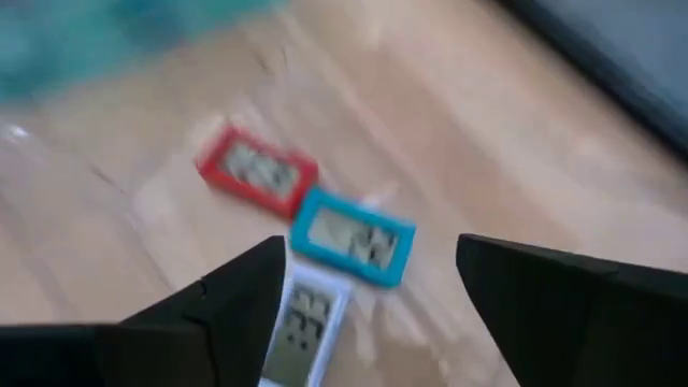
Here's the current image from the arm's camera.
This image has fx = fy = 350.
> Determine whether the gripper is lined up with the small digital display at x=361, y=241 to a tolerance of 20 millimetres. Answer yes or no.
No.
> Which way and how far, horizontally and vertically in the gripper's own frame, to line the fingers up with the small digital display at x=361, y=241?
Left: 0.001 metres; down: 0.036 metres.
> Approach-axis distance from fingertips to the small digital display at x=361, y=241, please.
0.072 metres.
